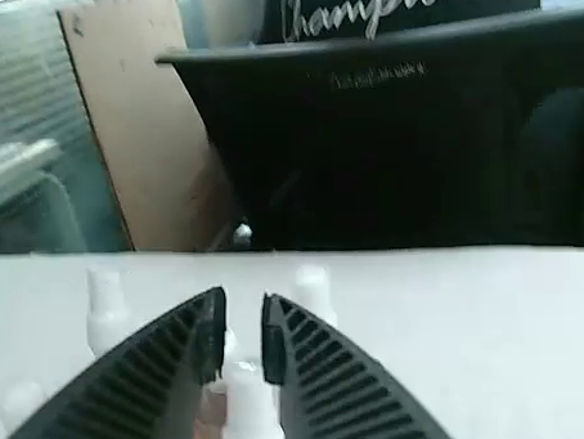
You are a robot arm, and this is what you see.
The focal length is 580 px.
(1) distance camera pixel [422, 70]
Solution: Roughly 56 centimetres.
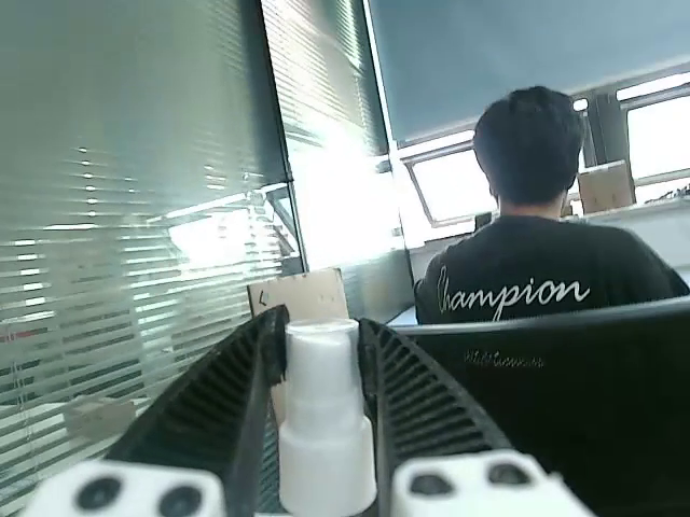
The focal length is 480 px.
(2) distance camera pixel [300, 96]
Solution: Roughly 153 centimetres.
